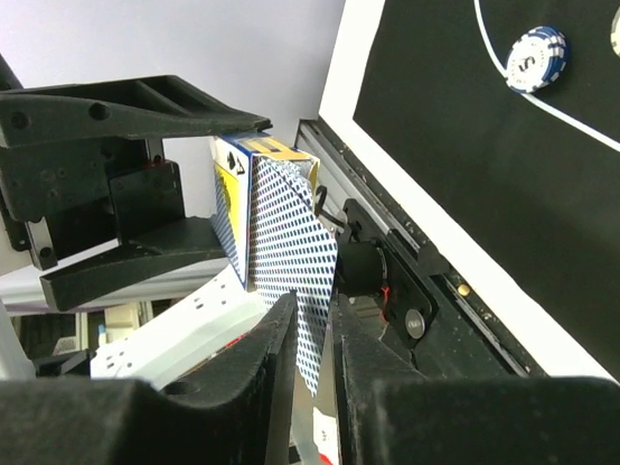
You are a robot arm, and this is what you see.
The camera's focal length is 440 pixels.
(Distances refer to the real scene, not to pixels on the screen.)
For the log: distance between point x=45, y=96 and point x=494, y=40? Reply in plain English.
About 31.6 centimeters.

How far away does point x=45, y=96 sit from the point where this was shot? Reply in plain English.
It's roughly 20.3 centimeters from the lens.

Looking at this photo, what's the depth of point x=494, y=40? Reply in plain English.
34.6 centimeters, roughly.

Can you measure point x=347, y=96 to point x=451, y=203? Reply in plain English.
It's about 23.3 centimeters.

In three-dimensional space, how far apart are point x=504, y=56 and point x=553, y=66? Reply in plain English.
That's roughly 5.9 centimeters.

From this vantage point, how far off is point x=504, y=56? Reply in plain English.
The depth is 33.8 centimeters.

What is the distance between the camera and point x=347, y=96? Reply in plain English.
I'd say 56.3 centimeters.

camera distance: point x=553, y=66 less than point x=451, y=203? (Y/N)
Y

